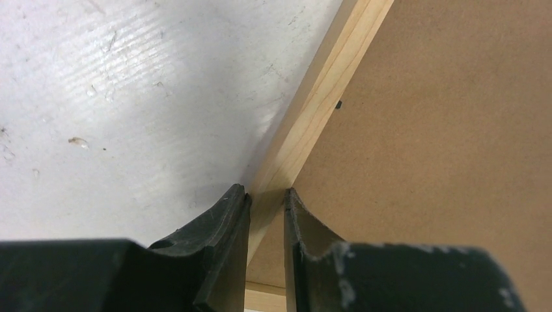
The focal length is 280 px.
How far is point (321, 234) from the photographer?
85 mm

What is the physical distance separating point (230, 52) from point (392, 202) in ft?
0.415

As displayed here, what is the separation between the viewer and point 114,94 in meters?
0.118

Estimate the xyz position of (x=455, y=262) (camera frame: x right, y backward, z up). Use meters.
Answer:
(0.021, -0.033, -0.012)

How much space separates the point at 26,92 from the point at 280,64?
0.344ft

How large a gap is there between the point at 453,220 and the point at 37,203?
0.240m

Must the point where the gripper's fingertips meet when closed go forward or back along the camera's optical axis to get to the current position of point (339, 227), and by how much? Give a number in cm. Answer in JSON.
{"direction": "forward", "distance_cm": 2.4}

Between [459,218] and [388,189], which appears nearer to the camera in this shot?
[388,189]

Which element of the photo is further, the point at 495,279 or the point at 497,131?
the point at 497,131

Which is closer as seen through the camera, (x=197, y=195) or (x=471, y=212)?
(x=197, y=195)

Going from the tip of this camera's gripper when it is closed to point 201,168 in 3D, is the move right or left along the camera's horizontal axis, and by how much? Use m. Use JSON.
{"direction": "left", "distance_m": 0.032}

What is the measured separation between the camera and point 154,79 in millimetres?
120

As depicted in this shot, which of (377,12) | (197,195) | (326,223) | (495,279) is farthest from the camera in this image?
(326,223)

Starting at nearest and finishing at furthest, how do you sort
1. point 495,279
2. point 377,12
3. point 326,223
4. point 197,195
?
point 495,279 → point 377,12 → point 197,195 → point 326,223

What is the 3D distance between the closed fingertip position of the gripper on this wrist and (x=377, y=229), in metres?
0.081

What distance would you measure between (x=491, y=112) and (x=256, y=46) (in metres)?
0.137

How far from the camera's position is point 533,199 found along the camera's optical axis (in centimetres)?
19.6

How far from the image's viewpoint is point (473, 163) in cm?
17.1

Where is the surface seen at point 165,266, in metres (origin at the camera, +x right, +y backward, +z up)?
(-0.013, -0.034, -0.013)

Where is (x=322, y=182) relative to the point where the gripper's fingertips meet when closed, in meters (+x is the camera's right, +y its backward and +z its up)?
(0.032, -0.007, 0.004)

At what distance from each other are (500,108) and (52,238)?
248 millimetres

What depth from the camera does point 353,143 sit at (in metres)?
0.148

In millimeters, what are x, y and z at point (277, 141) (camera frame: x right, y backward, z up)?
(2, -137, 9)

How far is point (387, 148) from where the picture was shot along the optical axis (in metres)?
0.154

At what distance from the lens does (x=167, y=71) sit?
120 millimetres

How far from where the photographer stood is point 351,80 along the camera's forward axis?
13.3 centimetres

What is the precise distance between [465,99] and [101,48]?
0.579ft
